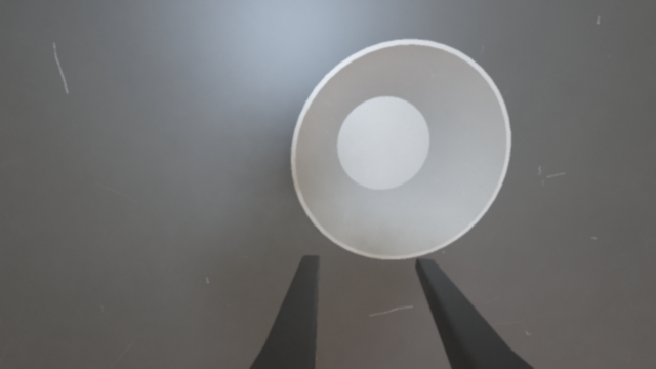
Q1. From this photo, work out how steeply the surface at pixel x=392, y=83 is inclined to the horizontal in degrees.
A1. 56 degrees

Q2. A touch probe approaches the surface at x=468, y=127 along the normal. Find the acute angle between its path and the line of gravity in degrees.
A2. 57 degrees

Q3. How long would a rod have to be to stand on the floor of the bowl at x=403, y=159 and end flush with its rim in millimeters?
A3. 44 millimetres

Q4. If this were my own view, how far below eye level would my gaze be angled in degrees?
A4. 72 degrees

